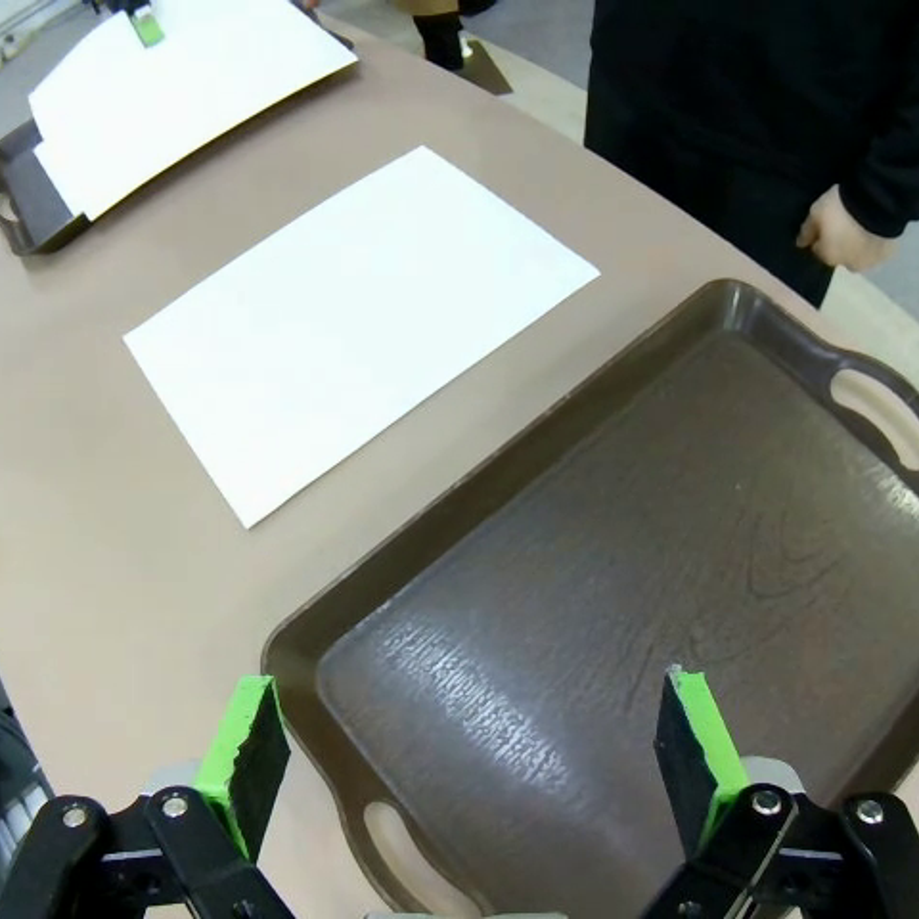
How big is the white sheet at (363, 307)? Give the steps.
Actual span ≈ 29.8 cm
Opposite edges: (184, 434), (508, 205)
Span in the image = √((508 - 184)² + (434 - 205)²) = 397 px
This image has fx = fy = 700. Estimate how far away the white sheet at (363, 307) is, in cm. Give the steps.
Distance = focal length · actual span / span in the image = 700 · 29.8 / 397 = 52.5 cm
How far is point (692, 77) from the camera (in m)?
0.560
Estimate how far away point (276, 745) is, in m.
0.133
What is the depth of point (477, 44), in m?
1.883
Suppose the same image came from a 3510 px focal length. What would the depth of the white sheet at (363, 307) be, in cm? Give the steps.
Distance = focal length · actual span / span in the image = 3510 · 29.8 / 397 = 263.5 cm
